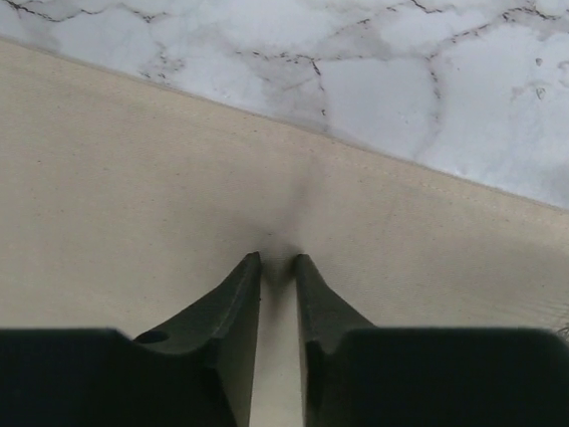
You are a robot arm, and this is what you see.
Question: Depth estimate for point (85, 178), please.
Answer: Close to 14.6 cm.

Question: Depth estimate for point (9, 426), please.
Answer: Close to 3.0 cm.

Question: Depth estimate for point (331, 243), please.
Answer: Close to 15.1 cm.

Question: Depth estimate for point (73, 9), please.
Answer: Close to 13.4 cm.

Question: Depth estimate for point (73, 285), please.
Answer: Close to 15.6 cm.

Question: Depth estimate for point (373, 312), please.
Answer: Close to 15.7 cm.

